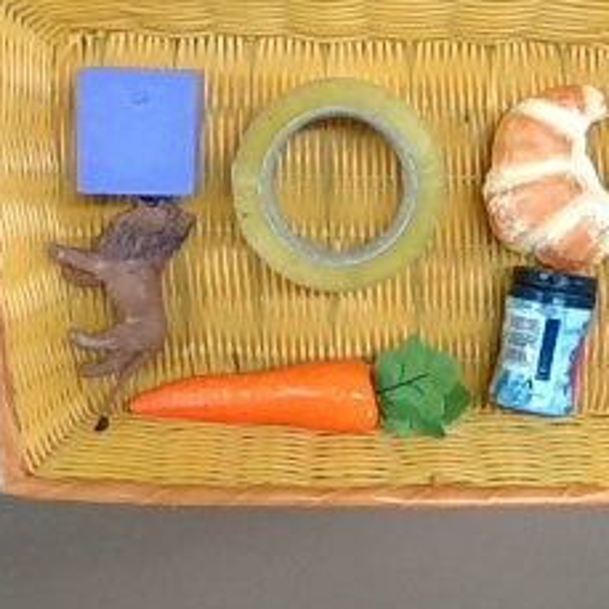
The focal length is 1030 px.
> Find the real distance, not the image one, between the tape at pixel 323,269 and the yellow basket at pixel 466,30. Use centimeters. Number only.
15.2
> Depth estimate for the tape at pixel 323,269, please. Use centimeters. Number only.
57.5
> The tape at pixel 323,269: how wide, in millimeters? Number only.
114
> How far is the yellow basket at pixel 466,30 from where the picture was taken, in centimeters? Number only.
55.9
